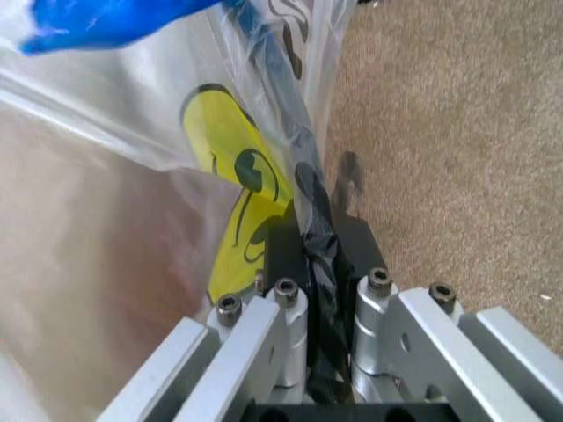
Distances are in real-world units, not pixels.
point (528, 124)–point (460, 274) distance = 15 cm.
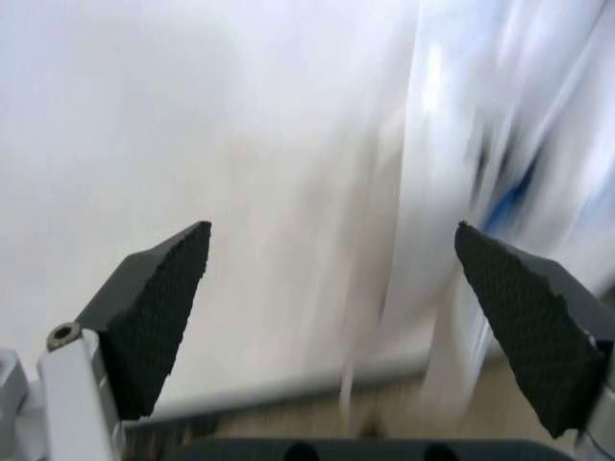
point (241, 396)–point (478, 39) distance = 45 cm.
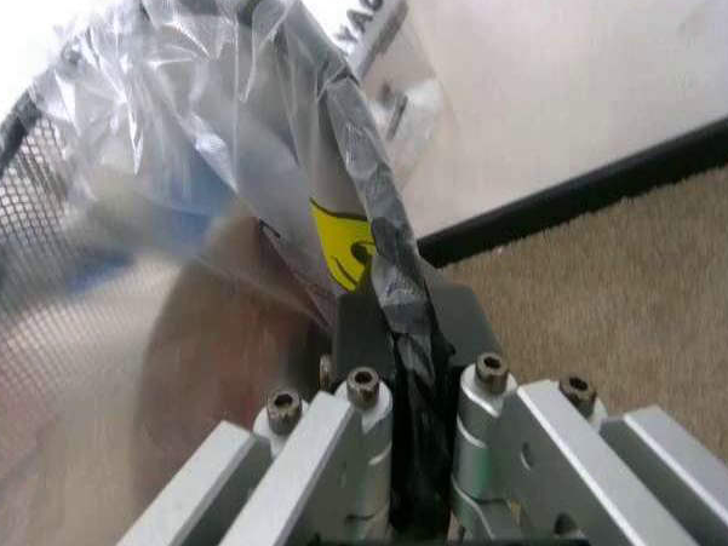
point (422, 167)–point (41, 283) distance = 39 cm.
